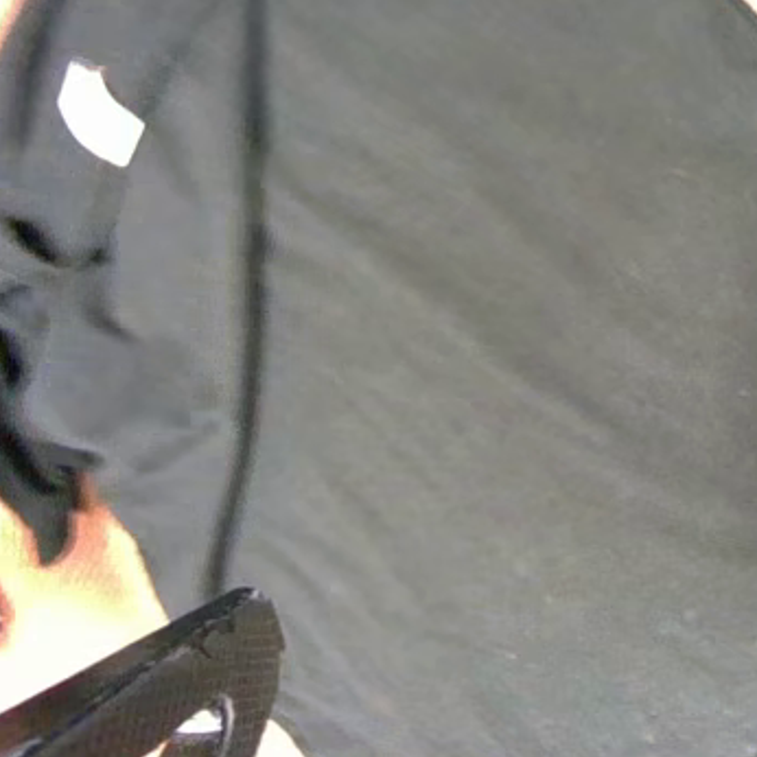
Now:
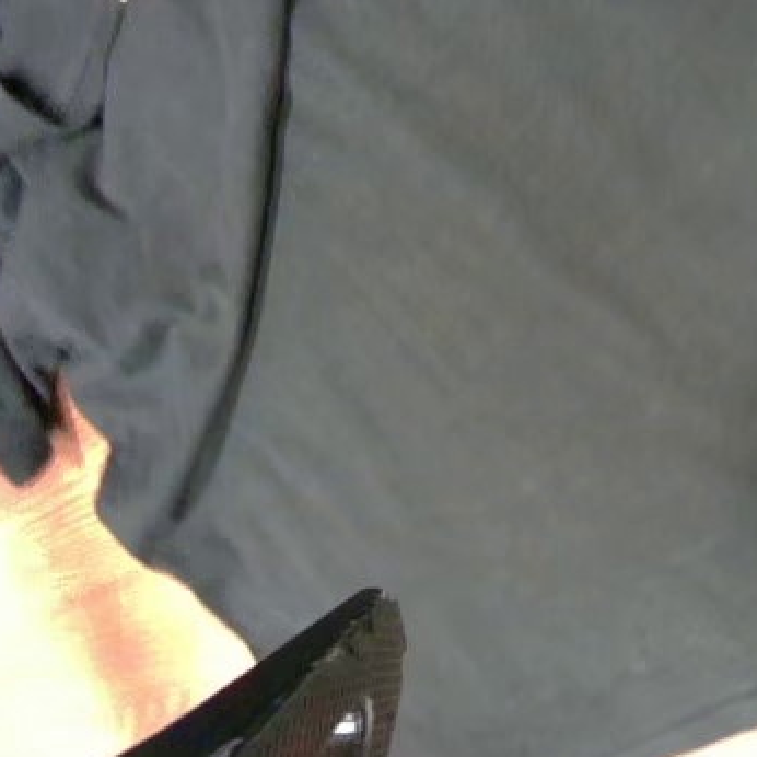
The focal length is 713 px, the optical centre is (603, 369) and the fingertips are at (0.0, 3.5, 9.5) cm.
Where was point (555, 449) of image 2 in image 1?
[540, 533]
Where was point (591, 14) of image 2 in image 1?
[513, 146]
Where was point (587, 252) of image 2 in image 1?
[539, 351]
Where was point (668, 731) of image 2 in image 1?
out of view
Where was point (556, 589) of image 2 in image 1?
[561, 665]
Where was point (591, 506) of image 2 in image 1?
[581, 584]
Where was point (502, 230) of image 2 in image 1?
[462, 337]
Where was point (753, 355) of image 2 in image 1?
[704, 435]
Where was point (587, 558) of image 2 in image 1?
[584, 635]
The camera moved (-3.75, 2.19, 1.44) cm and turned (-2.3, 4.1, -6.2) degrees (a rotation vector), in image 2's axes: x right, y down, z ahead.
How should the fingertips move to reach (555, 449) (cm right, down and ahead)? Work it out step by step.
Match in image 1: (540, 533)
Lens distortion: small
Without the rotation = (540, 533) rotated by (2.3, -4.1, 6.2) degrees = (473, 494)
Parallax in x = 473 - 555 = -82 px
Pixels from centre = 473 - 603 = -130 px
Depth = (focal length * move right - pixels from centre * move ahead) / parallax = (713 * (-3.75) - (-130) * 1.44) / (-82) = (-2673.75 - (-187.2)) / (-82) = -2486.55 / (-82) = 30.3 cm
Right of the camera = (x - centre x) * depth / focal length = (555 - 603) * 30.3 / 713 = -2.0 cm
Down from the camera = (y - centre y) * depth / focal length = (449 - 369) * 30.3 / 713 = 3.4 cm
Offset = (right, down, depth) - fingertips = (-2.0, 3.4, 30.3) - (0.0, 3.5, 9.5) = (-2.0, -0.1, 20.8) cm
Between the fingers? no
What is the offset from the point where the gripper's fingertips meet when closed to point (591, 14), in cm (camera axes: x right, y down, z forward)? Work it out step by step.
Match in image 1: (513, 146)
Lens distortion: small
Without the rotation = (513, 146) rotated by (2.3, -4.1, 6.2) degrees = (486, 100)
Parallax in x = 486 - 591 = -105 px
Pixels from centre = 486 - 603 = -117 px
Depth = (focal length * move right - pixels from centre * move ahead) / parallax = (713 * (-3.75) - (-117) * 1.44) / (-105) = (-2673.75 - (-168.48)) / (-105) = -2505.27 / (-105) = 23.9 cm
Right of the camera ≈ -0.4 cm
Down from the camera ≈ -12.1 cm
Offset = (right, down, depth) - fingertips = (-0.4, -12.1, 23.9) - (0.0, 3.5, 9.5) = (-0.4, -15.6, 14.4) cm
Between the fingers? no
